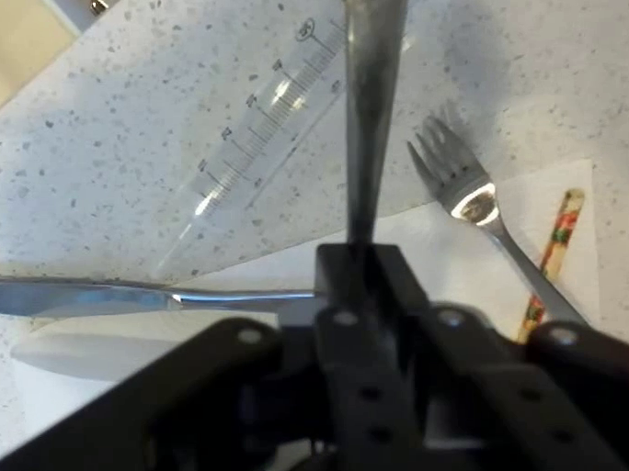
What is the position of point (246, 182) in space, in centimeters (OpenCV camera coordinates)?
(-3.0, -2.4, 29.5)

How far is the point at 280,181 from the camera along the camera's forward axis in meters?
0.315

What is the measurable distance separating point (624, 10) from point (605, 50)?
1.7 centimetres

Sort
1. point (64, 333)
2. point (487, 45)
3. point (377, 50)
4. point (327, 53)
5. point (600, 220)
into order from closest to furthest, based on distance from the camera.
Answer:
point (377, 50) < point (327, 53) < point (487, 45) < point (64, 333) < point (600, 220)

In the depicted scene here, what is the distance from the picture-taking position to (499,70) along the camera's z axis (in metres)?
0.310

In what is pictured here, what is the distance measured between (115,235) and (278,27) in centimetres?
12.2

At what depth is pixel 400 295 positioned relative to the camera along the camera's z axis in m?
0.149

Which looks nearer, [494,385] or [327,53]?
[494,385]

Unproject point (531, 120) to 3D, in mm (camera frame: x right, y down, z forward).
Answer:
(99, -53, 324)

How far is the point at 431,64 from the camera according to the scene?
0.994 ft

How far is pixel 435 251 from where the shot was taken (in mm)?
344

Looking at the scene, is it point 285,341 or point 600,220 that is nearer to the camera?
point 285,341

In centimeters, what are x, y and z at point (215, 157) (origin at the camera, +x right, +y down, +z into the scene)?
(-4.4, -3.5, 29.7)

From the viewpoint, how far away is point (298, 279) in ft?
1.112

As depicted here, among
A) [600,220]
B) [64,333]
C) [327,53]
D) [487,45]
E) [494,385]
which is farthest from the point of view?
[600,220]

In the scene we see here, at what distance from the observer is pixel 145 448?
0.092m

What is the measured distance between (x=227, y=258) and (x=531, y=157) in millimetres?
152

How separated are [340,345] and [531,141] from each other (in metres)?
0.237

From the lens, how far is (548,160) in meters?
0.334

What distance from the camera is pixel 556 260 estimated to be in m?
0.357

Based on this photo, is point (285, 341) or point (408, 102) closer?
point (285, 341)

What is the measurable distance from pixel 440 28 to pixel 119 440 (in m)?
0.249

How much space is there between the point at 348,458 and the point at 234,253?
0.804 feet
